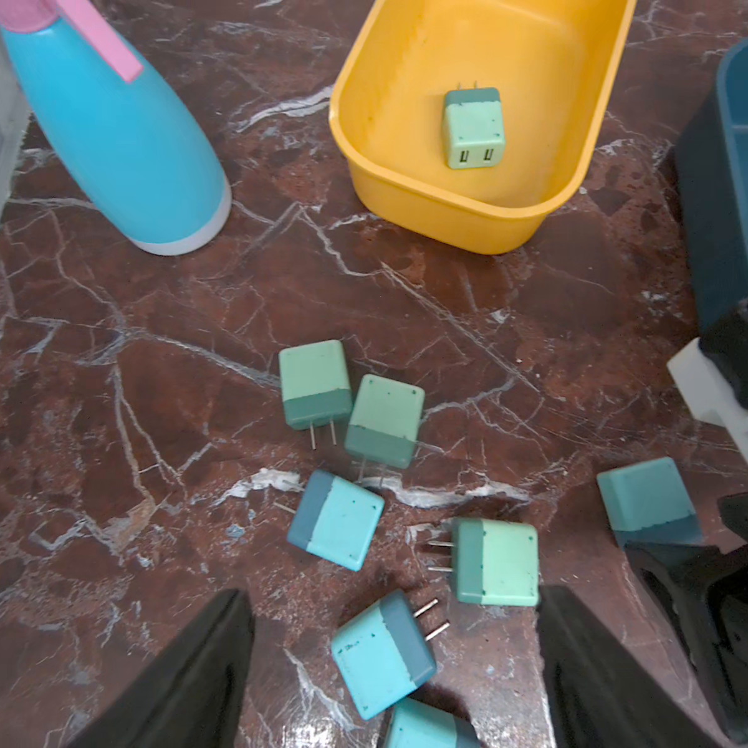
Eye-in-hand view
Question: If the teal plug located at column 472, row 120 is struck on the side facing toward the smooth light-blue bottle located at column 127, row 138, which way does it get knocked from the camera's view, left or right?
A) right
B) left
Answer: A

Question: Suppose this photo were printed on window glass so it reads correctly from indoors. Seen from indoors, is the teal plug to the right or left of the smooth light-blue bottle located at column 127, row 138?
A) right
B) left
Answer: A

